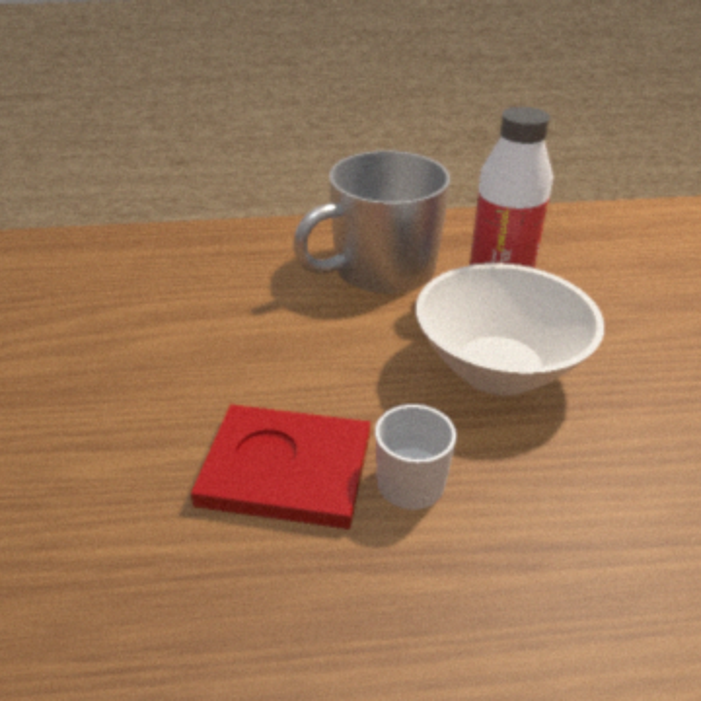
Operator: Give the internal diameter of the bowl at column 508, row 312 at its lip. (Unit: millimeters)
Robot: 104
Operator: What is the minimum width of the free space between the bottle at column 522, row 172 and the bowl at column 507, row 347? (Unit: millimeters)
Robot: 17
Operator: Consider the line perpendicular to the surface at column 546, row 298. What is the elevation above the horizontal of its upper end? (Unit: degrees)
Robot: 31
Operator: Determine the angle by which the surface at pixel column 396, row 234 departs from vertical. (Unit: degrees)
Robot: 2
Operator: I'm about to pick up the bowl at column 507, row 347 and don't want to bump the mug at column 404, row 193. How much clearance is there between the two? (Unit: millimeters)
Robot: 45
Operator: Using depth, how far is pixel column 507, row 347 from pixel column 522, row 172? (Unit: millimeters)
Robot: 114
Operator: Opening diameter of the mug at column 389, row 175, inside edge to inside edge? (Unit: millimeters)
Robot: 82
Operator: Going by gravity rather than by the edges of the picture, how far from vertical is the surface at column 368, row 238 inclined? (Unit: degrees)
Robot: 3
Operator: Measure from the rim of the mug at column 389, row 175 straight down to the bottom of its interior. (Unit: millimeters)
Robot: 73
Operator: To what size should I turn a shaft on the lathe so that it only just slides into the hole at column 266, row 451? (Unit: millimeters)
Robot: 34
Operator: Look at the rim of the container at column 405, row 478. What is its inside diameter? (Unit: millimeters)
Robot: 38
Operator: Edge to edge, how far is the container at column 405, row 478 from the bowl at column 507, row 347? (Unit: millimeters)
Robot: 39
